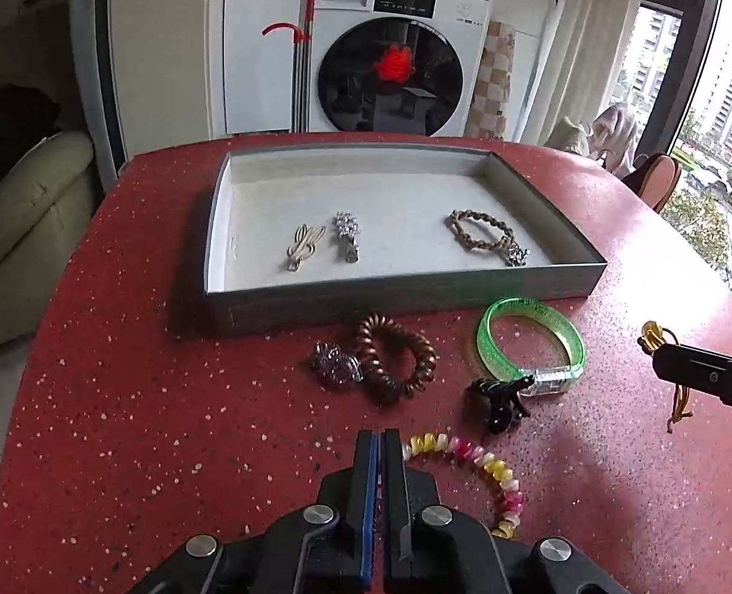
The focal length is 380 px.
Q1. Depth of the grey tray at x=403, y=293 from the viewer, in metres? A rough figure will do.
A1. 0.23 metres

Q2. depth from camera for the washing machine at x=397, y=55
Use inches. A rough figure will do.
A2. 42 inches

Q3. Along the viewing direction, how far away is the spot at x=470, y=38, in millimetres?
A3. 1042 millimetres

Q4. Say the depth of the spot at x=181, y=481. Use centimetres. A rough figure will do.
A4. 15 centimetres

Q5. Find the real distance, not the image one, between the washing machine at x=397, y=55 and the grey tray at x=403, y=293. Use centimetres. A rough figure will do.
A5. 117 centimetres

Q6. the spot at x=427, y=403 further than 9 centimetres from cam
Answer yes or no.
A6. Yes

